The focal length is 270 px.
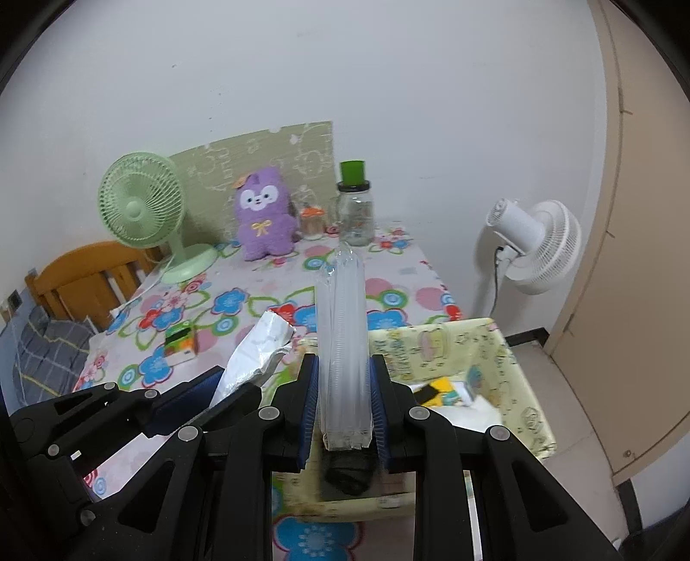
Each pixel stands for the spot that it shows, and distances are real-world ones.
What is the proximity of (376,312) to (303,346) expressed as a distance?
197 millimetres

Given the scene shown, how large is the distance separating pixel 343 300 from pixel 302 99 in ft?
1.97

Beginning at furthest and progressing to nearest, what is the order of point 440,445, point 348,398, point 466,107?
1. point 466,107
2. point 348,398
3. point 440,445

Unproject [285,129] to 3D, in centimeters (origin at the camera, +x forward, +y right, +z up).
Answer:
(53.8, -13.7, 39.9)

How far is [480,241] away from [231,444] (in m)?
0.88

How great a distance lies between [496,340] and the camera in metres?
0.22

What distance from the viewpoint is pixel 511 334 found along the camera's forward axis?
1.11 m

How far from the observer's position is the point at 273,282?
0.50 metres

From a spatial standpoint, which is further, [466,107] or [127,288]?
[127,288]

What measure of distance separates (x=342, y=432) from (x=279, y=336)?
0.06 meters

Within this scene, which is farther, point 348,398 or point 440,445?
point 348,398

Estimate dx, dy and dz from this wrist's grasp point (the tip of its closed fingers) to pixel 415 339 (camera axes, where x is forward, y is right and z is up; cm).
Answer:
(11.1, 6.6, -0.5)

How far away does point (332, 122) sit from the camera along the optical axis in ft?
1.77

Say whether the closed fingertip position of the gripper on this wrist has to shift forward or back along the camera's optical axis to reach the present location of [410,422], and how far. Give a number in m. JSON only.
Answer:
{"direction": "back", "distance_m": 0.056}

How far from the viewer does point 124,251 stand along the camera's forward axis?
0.61 meters

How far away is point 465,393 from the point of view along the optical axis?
265mm

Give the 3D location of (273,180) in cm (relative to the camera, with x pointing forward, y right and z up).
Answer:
(56.9, -16.4, 27.2)

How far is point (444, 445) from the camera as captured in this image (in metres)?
0.06

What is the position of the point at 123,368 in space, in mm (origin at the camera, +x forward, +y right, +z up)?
(331, -381, -127)

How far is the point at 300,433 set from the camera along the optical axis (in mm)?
73

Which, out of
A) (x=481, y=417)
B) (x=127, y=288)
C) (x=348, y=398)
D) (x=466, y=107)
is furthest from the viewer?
(x=127, y=288)

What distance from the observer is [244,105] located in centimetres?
48.3

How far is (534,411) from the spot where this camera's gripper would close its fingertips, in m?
0.16

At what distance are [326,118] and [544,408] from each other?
137.3 centimetres

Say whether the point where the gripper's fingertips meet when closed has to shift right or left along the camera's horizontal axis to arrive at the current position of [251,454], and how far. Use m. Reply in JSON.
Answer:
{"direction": "left", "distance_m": 0.026}

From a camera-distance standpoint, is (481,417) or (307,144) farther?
(307,144)

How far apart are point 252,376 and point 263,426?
2.29 inches
